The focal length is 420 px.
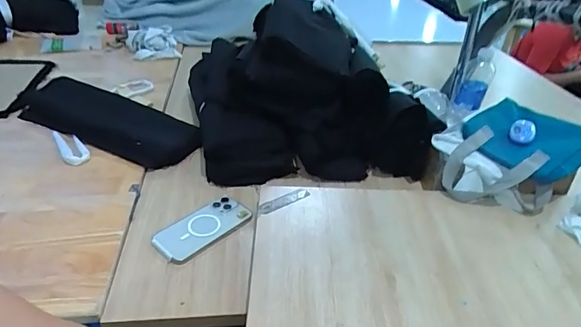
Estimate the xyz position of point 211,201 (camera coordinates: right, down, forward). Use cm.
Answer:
(-14.3, 6.8, 74.5)

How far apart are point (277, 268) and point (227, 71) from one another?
397 mm

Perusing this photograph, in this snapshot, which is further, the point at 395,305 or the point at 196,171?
the point at 196,171

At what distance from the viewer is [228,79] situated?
31.04 inches

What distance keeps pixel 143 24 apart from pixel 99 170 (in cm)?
83.9

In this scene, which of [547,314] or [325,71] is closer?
[547,314]

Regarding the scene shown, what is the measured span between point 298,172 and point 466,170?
31.6 centimetres

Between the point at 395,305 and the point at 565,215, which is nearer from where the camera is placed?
the point at 395,305

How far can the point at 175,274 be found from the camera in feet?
2.02

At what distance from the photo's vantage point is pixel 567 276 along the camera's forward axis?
0.58m

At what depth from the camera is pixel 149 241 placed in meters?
0.66

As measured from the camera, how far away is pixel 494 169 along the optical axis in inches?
28.34

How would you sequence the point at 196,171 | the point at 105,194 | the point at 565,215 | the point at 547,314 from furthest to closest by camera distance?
the point at 196,171, the point at 105,194, the point at 565,215, the point at 547,314

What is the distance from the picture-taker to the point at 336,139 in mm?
871

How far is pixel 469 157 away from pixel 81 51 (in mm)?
1157

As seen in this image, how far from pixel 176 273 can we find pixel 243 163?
0.25 metres

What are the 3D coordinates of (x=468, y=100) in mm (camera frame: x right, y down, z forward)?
(416, -147, 968)

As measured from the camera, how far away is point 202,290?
590 millimetres

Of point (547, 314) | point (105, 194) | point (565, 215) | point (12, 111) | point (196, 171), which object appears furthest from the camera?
point (12, 111)

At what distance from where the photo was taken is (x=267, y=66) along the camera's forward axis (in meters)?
0.85

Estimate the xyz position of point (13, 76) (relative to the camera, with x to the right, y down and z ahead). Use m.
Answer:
(-0.760, -0.239, 1.141)

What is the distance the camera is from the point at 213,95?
847 millimetres

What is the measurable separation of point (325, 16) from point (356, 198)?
50.2cm
